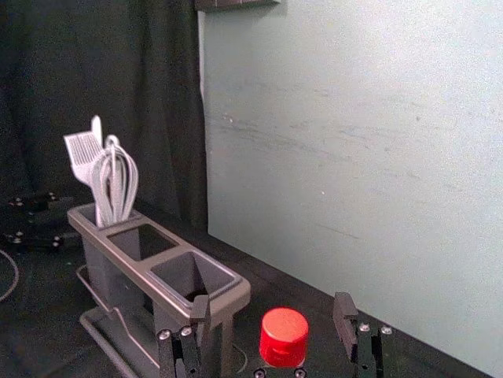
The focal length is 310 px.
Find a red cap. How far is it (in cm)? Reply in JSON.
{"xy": [283, 338], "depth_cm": 18.2}
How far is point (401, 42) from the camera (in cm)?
59.9
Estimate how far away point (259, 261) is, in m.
0.552
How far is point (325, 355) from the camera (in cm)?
38.4
